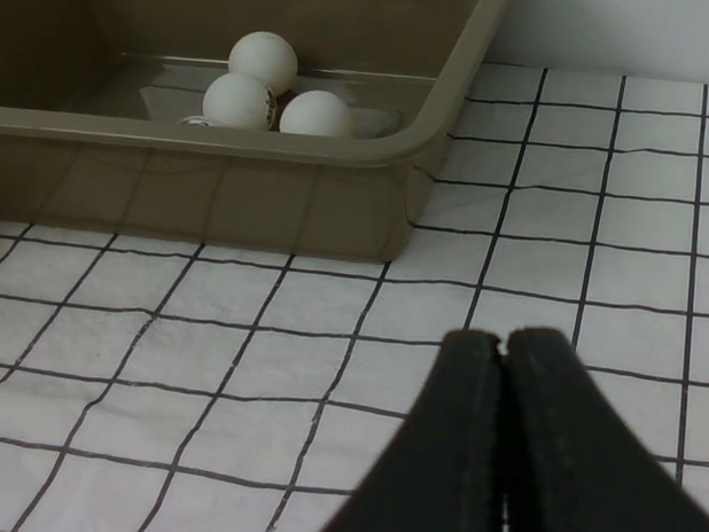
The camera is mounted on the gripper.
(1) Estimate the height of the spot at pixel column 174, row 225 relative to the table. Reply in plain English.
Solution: Measured up from the table, the spot at pixel column 174, row 225 is at 1.5 centimeters.
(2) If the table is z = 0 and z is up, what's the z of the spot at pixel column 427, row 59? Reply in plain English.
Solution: The spot at pixel column 427, row 59 is 1.7 centimeters above the table.
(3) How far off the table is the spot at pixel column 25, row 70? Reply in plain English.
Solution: The spot at pixel column 25, row 70 is 3.9 centimeters above the table.
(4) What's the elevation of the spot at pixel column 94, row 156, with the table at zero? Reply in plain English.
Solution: The spot at pixel column 94, row 156 is 6.6 centimeters above the table.
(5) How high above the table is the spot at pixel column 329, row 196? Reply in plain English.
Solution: Relative to the table, the height of the spot at pixel column 329, row 196 is 5.3 centimeters.
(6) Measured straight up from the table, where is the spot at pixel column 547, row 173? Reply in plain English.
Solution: The spot at pixel column 547, row 173 is 0.0 centimeters above the table.
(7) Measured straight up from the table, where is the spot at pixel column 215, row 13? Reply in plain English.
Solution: Measured up from the table, the spot at pixel column 215, row 13 is at 3.9 centimeters.
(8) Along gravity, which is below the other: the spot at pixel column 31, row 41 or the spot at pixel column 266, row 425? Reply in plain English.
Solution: The one that's lower is the spot at pixel column 266, row 425.
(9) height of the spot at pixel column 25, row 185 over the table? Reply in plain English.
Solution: The spot at pixel column 25, row 185 is 3.6 centimeters above the table.
